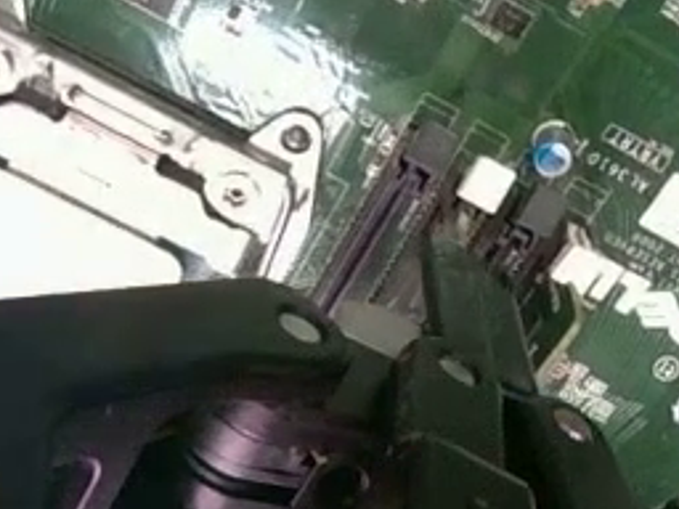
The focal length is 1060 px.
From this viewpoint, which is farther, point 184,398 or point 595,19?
point 595,19

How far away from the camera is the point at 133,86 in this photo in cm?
18.4

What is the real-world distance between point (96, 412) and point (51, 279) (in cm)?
10.7

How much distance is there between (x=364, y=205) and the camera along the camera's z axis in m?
0.189

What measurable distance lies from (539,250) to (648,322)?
0.097ft

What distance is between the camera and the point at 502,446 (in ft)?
0.421

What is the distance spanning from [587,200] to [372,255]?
1.55 inches

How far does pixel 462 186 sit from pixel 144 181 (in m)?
0.056

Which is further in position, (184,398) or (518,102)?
(518,102)

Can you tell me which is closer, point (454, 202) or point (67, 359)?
point (67, 359)

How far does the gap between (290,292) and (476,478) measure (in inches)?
1.41

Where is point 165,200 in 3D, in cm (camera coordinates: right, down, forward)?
(-3.0, -0.9, 18.7)

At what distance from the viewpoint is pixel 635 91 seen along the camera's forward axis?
177 mm

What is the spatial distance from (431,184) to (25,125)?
0.070 meters

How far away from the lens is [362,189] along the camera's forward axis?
189 millimetres

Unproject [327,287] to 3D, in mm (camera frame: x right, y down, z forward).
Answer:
(-2, 6, 195)

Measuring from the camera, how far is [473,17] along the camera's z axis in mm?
175

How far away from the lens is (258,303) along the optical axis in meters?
0.119

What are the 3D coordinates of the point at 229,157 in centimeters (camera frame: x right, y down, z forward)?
(-1.9, -1.6, 18.3)

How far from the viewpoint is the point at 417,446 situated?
102 millimetres

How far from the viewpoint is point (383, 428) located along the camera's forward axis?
11.7 centimetres
